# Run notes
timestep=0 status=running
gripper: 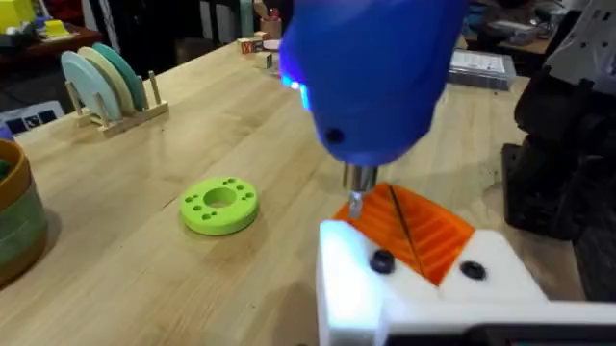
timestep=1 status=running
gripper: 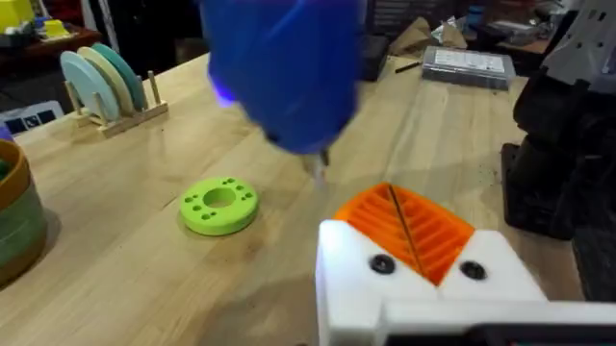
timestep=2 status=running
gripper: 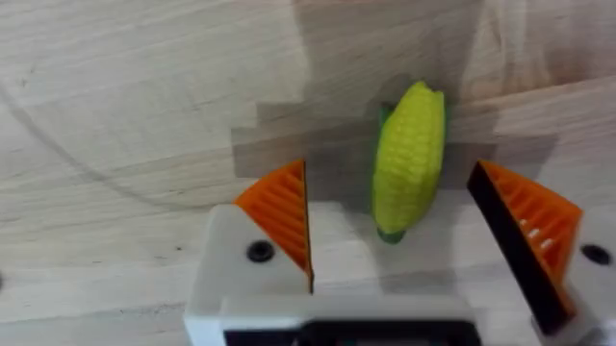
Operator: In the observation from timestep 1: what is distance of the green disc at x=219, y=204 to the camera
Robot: 425 millimeters.
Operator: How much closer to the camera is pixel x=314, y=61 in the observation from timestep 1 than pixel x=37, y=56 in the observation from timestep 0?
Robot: 1198 millimeters.
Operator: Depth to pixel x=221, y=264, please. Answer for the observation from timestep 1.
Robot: 354 millimeters.
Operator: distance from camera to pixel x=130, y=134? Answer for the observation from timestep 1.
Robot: 559 millimeters.
